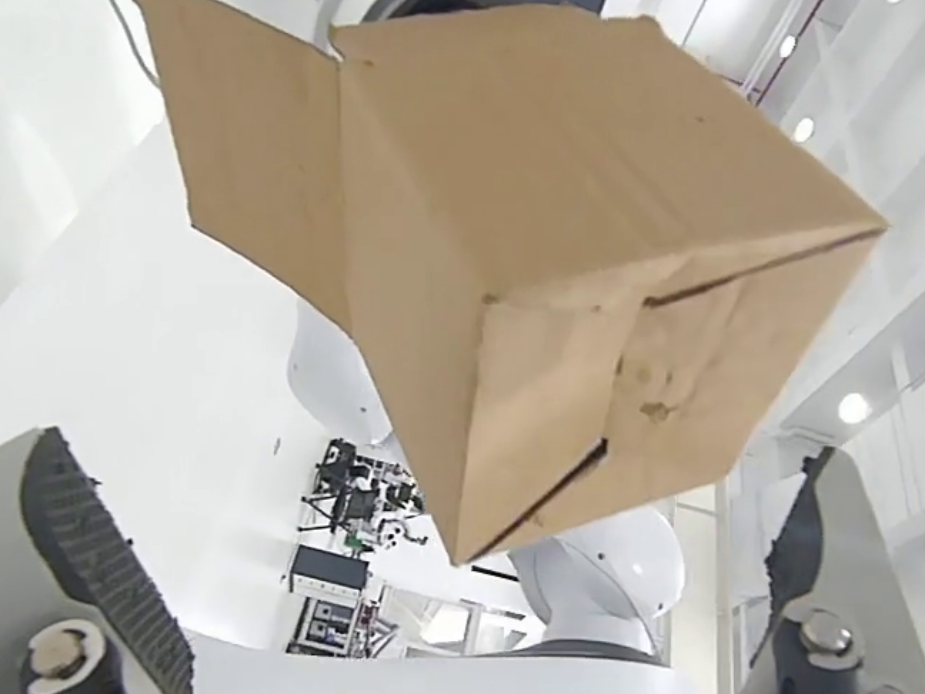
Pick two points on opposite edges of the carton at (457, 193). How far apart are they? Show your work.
Actual size ≈ 12.1 cm
Edge pixels: (313, 305), (663, 34)
Apparent size = √((663 - 313)² + (305 - 34)²) = 443 px
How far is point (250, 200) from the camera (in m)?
0.202
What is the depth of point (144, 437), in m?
2.735
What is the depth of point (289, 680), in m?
0.492
